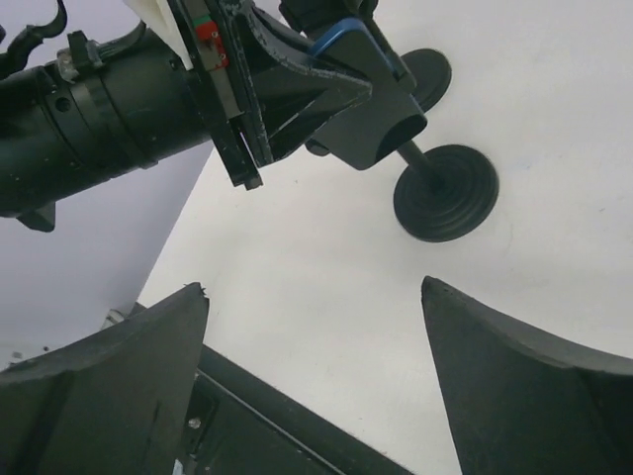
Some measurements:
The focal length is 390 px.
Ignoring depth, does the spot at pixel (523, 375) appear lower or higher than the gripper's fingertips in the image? Lower
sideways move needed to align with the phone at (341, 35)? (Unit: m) Right: 0.014 m
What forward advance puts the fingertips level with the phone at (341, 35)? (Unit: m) Around 0.136 m
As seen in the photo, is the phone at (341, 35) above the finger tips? Yes
